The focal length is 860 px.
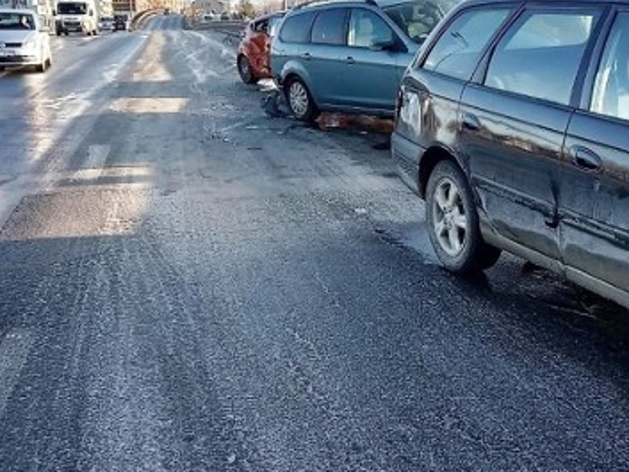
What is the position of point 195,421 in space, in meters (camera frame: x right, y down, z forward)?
(-0.49, 0.76, 3.56)

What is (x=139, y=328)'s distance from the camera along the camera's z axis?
4.66 meters

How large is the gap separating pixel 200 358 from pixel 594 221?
6.56ft

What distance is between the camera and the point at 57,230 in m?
6.95

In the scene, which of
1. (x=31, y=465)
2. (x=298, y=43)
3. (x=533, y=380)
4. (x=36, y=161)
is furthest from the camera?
(x=298, y=43)

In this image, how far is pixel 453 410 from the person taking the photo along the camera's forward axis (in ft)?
11.8

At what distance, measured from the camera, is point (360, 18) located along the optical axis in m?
11.9

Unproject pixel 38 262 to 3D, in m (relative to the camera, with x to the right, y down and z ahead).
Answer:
(-1.91, 0.19, 6.03)

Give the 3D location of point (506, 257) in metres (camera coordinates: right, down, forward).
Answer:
(1.35, 0.15, 5.99)

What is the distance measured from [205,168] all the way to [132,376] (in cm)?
588

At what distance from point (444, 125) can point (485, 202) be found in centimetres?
69

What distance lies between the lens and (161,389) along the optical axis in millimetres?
3880

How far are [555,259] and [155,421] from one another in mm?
2179

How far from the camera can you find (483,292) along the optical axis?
5.19m

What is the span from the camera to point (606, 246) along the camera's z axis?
12.9ft

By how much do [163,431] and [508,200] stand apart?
2.36m

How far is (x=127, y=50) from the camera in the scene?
38.2 m

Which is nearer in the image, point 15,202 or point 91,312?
point 91,312

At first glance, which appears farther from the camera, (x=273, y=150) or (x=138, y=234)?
(x=273, y=150)

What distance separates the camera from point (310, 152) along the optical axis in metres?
10.8

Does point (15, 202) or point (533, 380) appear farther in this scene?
point (15, 202)

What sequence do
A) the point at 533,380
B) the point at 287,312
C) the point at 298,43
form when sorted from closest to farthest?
the point at 533,380 < the point at 287,312 < the point at 298,43

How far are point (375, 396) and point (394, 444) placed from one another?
0.45 m
